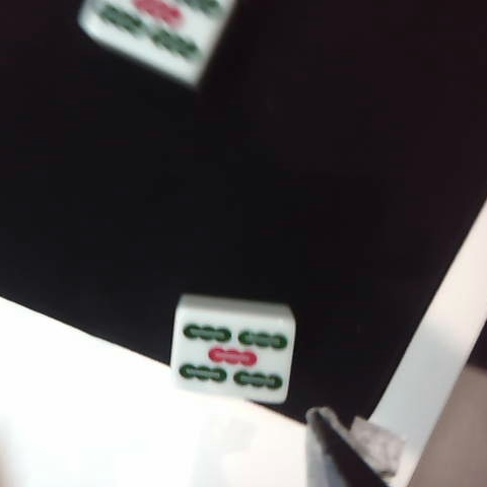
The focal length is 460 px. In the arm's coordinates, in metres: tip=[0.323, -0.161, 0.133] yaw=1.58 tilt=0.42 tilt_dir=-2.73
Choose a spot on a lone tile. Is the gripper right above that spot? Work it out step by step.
Lone tile: at (233, 349)
Where the gripper would land: (196, 322)
Offset right in the image ~ 0.014 m
Offset up in the image ~ -0.009 m
Image right, in the arm's axes = (cos(yaw), sin(yaw)) = (cos(1.58), sin(1.58)) = (-0.009, 1.000)
Image up, in the arm's axes = (-sin(yaw), cos(yaw)) = (-1.000, -0.009)
Move = offset right * image right + offset up * image up = 0.014 * (-0.009, 1.000) + (-0.009) * (-1.000, -0.009) = (0.009, 0.014) m
Target = tip + move = (0.323, -0.161) + (0.009, 0.014) = (0.332, -0.147) m
Distance to move = sqrt(0.009**2 + 0.014**2) = 0.017 m
Lined up (within 0.02 m)? 0.017 < 0.02, so yes
